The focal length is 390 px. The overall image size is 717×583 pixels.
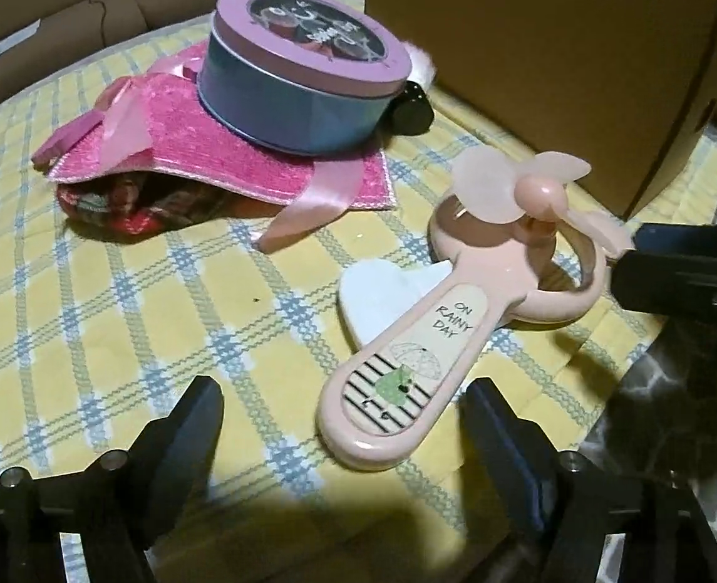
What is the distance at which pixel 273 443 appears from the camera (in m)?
0.112

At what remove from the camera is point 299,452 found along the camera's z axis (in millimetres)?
111

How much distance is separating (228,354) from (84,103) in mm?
291

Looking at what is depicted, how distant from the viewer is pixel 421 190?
18.3cm

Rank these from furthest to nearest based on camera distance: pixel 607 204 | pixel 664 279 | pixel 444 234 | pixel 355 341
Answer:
pixel 607 204, pixel 444 234, pixel 355 341, pixel 664 279

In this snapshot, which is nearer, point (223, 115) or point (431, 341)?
point (431, 341)

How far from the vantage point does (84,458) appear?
99 mm

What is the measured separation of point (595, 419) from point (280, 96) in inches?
7.22

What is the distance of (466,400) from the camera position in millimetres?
112

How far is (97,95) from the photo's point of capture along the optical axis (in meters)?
0.252

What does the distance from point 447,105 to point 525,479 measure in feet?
0.797

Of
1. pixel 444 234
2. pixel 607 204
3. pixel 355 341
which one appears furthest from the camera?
pixel 607 204

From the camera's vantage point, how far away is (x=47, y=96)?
263mm

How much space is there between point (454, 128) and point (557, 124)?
0.066 m

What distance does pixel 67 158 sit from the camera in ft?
0.467

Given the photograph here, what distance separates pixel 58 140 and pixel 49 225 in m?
0.047

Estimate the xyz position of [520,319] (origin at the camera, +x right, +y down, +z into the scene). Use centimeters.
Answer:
(6.1, 1.1, 13.7)

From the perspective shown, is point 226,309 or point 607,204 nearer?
point 226,309

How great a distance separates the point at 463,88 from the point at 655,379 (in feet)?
0.745

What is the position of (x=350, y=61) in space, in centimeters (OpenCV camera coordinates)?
(-0.3, -10.5, 15.5)

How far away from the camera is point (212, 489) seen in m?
0.101

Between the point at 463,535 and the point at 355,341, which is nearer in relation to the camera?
the point at 463,535

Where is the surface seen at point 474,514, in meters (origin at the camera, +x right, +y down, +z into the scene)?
(0.036, 0.069, 0.101)
